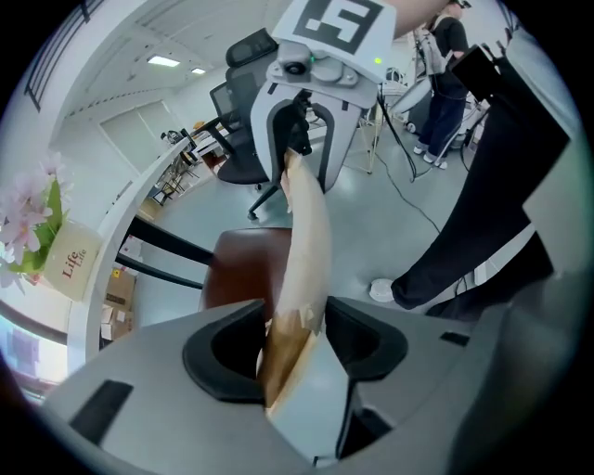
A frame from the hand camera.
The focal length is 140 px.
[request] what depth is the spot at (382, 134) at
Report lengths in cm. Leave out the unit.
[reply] 138.6
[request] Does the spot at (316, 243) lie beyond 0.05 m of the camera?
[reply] yes
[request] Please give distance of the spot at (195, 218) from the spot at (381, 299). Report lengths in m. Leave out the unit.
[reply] 1.855
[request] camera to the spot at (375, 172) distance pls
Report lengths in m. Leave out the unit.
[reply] 1.071
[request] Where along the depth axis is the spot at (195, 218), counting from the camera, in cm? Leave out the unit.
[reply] 142.3
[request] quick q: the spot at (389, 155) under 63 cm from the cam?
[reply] no
